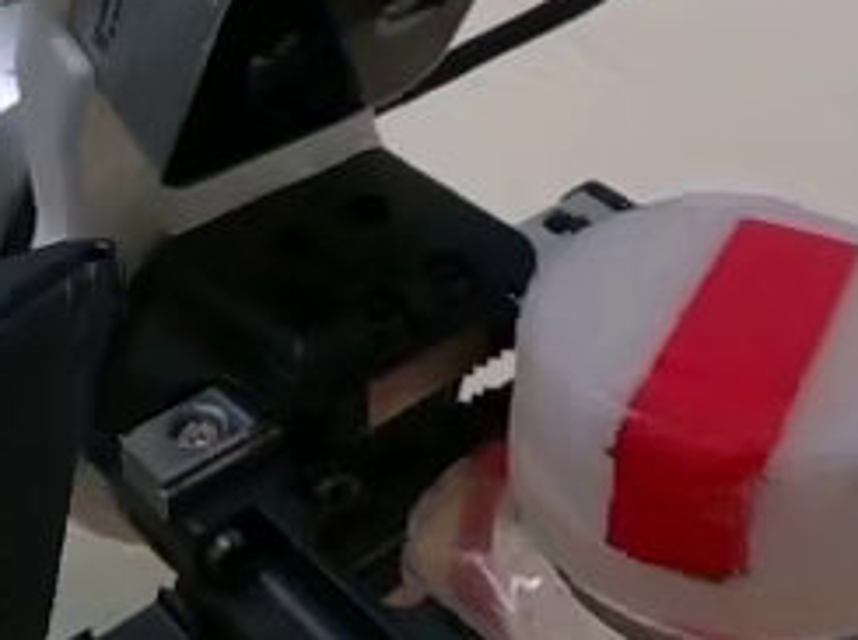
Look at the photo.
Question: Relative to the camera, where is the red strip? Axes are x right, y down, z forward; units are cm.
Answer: (2.0, 2.0, 10.3)

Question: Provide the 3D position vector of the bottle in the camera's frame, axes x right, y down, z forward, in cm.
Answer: (2.0, 2.9, 10.4)

